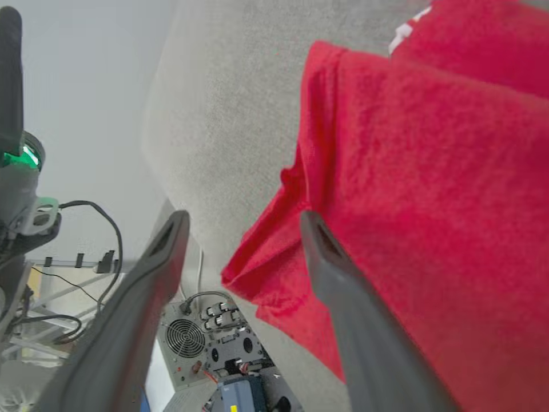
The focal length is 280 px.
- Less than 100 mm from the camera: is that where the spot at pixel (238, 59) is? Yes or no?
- No
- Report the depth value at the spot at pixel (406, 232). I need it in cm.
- 13.9 cm
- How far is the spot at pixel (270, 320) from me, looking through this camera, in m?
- 0.180 m
